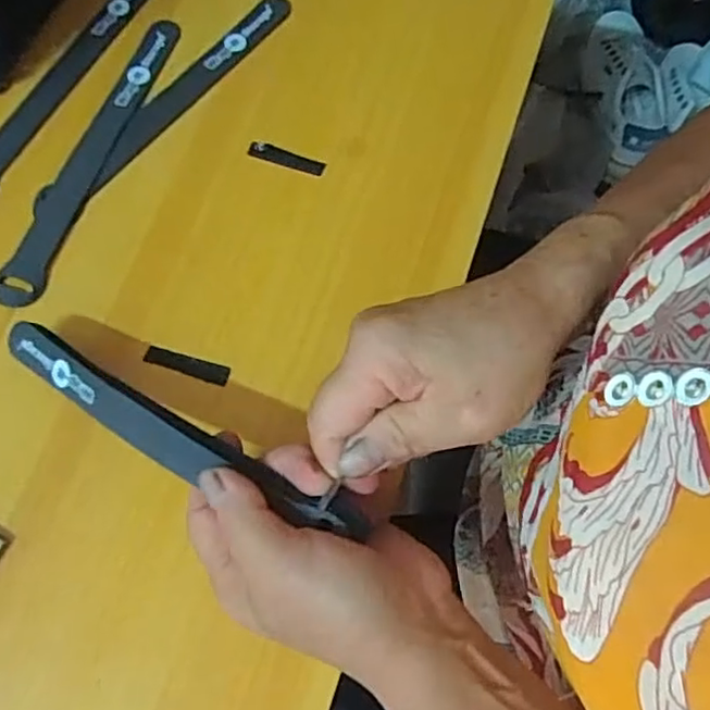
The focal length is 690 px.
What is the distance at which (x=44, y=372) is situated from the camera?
32.4 cm

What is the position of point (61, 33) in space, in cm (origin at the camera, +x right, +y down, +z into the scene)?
(-17.6, -19.2, 42.6)

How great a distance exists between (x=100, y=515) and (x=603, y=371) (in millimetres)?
235

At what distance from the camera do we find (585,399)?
0.800ft

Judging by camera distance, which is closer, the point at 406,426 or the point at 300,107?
the point at 406,426

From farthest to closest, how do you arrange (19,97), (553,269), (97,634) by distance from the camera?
(19,97), (97,634), (553,269)

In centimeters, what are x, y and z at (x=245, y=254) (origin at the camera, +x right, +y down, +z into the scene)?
(-5.9, -5.3, 37.5)

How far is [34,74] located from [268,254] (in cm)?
18.2

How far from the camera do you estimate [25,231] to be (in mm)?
375

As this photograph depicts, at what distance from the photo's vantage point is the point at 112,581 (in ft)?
1.028

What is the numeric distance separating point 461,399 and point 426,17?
0.987 ft

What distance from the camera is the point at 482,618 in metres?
0.369

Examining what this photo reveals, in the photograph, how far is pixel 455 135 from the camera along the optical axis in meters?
0.407

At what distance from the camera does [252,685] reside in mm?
300

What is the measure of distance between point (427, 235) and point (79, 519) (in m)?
0.230

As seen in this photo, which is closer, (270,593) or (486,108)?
(270,593)

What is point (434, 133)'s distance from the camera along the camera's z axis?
0.408 metres

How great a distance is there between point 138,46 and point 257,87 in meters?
0.078

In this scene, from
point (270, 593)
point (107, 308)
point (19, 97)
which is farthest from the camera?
point (19, 97)

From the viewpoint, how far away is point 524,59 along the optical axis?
0.430m

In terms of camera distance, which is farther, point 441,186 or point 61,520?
point 441,186

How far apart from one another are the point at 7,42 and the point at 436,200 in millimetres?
258

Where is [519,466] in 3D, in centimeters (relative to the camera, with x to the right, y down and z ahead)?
(7.3, 5.0, 30.2)
